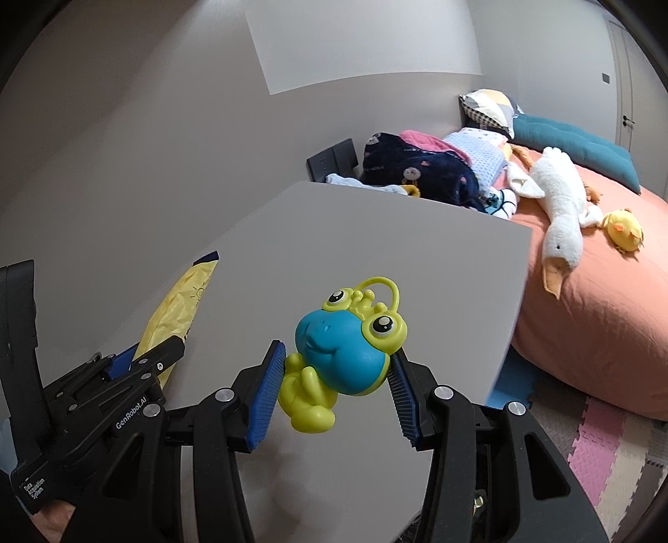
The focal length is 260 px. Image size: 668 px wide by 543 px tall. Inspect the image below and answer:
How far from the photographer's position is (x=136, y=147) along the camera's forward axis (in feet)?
0.898

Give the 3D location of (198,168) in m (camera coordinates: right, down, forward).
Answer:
(-0.243, -0.201, 0.382)

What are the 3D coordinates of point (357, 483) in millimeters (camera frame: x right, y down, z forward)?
(17, 149, 145)

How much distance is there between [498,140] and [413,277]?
1389 mm

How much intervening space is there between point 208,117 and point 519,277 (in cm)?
53.5

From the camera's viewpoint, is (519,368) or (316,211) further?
(519,368)

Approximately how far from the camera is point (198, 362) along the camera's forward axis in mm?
256

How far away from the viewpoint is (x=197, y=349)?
27.0 centimetres

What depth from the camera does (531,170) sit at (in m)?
0.753

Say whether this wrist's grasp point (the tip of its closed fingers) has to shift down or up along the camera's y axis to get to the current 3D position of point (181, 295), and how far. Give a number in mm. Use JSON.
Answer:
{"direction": "up", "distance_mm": 24}

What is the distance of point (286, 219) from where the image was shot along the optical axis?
1.448ft

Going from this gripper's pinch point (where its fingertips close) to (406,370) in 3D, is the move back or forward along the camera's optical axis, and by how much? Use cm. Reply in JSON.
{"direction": "back", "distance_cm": 4.0}

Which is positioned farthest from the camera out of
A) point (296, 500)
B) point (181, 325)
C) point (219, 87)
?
point (219, 87)

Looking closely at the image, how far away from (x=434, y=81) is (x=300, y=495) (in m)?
1.443

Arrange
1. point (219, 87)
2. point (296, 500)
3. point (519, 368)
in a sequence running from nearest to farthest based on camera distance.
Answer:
point (296, 500), point (219, 87), point (519, 368)

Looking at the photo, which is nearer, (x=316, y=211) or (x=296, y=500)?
(x=296, y=500)

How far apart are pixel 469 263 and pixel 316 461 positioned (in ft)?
0.847

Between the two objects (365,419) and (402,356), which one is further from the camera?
(365,419)

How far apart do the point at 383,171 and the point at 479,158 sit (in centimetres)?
46.0

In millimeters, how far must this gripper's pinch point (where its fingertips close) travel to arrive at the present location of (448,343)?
131

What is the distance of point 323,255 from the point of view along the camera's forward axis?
341mm

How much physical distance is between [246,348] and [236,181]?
0.346m

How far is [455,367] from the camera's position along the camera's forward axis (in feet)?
0.633

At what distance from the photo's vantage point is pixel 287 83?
0.431m

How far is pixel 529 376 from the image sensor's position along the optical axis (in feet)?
2.443

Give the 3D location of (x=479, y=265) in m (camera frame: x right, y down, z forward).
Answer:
(0.169, -0.018, 0.265)

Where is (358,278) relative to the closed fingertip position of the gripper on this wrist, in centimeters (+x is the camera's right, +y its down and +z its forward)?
(2.6, -3.9, 16.5)
